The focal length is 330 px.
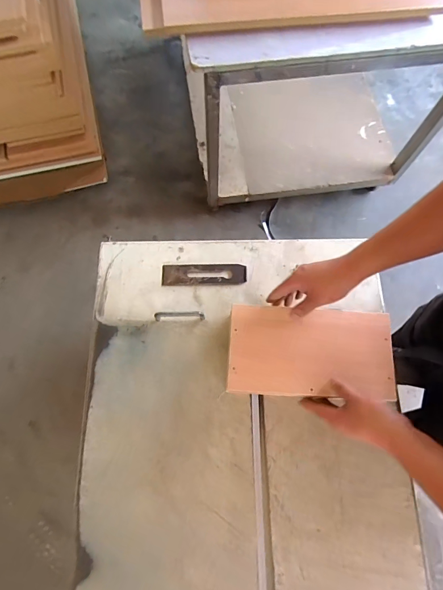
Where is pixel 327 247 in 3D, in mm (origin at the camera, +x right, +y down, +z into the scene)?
(218, -98, 684)

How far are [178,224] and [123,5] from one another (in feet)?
3.943

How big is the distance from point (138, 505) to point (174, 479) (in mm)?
69

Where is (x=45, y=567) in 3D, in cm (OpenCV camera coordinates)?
(-58.8, 90.8, 111.4)

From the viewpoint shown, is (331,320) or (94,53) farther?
(94,53)

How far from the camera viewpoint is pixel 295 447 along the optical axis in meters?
0.576

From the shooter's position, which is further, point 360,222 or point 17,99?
point 360,222

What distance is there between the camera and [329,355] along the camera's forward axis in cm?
55.0

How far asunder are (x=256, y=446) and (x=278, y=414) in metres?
0.066

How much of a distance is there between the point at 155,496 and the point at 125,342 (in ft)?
0.867

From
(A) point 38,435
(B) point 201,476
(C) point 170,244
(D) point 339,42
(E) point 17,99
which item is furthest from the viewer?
(A) point 38,435

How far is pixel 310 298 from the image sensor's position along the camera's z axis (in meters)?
0.524

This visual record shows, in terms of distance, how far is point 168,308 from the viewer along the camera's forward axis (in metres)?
0.643

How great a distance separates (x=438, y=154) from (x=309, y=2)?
953 millimetres

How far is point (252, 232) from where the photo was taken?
1461mm

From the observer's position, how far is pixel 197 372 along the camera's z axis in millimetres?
609

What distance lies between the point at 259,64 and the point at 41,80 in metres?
0.694

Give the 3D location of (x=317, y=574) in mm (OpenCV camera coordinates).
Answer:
(150, 437, 522)

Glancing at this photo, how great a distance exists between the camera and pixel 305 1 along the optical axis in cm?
80.7

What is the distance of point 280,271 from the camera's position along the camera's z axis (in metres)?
0.671

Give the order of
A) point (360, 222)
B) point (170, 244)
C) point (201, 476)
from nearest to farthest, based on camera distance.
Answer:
point (201, 476) → point (170, 244) → point (360, 222)

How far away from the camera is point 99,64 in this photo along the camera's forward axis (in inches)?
62.84

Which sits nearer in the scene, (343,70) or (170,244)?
(170,244)
